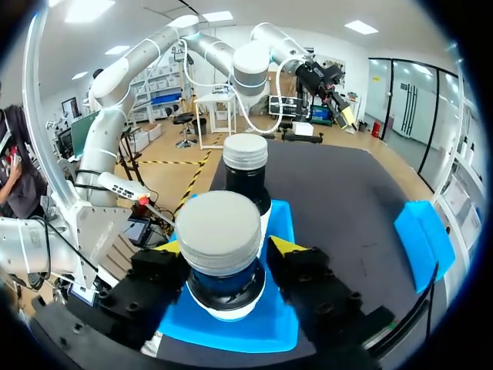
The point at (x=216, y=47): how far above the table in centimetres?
Its height is 38.3 cm.
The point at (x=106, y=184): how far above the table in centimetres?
Its height is 7.3 cm.
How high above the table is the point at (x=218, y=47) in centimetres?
It's 38.2 cm up.
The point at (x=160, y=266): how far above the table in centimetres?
It's 18.9 cm up.
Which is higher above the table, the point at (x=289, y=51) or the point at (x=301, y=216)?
The point at (x=289, y=51) is higher.
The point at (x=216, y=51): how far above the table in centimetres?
Its height is 36.6 cm.
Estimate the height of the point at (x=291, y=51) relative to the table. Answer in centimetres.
Its height is 34.6 cm.
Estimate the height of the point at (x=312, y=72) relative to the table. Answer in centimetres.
Its height is 29.1 cm.
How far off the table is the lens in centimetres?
The camera is at 26.2 cm.
